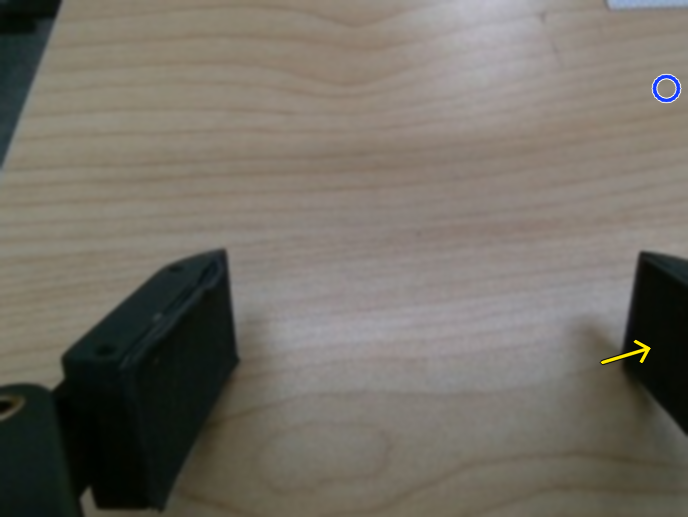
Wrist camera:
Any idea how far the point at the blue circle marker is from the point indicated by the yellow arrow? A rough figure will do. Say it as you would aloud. nine centimetres
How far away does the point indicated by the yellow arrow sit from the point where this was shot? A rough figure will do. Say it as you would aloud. eight centimetres
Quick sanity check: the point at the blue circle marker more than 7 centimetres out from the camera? yes
